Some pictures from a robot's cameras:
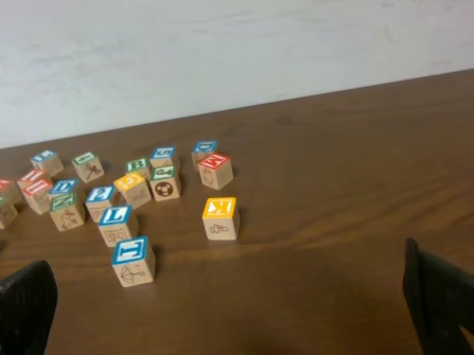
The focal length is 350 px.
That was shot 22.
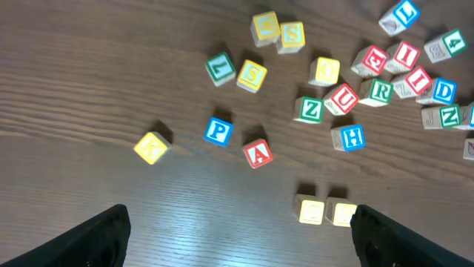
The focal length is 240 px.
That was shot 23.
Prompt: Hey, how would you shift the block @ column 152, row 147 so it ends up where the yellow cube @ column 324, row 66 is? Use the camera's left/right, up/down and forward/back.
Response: Right 220 mm, up 105 mm and forward 14 mm

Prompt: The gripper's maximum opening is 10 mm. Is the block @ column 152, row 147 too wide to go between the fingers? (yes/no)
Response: Yes

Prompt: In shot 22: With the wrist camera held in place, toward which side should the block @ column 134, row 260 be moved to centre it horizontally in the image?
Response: Right

